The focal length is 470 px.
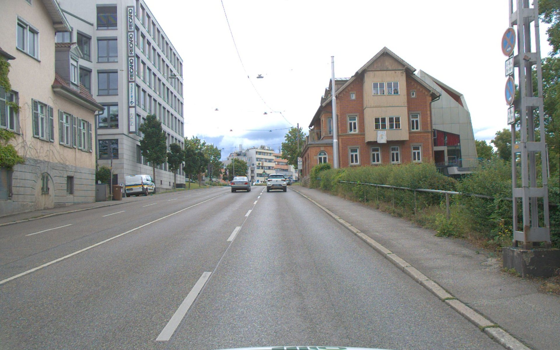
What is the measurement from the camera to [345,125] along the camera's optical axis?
5080 centimetres

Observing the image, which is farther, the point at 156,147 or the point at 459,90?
the point at 459,90

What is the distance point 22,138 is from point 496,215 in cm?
2084

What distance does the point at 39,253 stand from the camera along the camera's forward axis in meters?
9.84

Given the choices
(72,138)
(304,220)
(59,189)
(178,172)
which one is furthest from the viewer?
(178,172)

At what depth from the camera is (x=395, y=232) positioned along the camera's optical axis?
11.4 metres

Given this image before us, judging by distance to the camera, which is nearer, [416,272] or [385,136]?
[416,272]

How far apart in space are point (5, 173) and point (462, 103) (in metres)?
54.2

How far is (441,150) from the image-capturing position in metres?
61.1

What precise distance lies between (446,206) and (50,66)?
21940 millimetres

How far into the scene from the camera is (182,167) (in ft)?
248

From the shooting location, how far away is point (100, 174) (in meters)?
33.2

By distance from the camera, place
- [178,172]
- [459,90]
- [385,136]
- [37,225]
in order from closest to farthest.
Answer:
[37,225]
[385,136]
[459,90]
[178,172]

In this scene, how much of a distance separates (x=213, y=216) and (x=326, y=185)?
64.2 feet

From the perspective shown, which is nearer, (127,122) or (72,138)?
(72,138)

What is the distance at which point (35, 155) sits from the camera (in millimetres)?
22943

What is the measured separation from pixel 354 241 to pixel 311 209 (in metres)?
9.43

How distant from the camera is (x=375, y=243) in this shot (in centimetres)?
995

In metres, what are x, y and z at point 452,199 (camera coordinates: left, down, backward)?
(-3.94, 0.61, -11.03)

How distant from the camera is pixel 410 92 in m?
51.2

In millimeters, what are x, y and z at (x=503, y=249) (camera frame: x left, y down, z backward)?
(-3880, 1304, -8352)

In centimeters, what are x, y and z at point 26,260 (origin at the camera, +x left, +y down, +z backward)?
(491, 161, -898)

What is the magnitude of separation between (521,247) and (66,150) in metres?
25.4
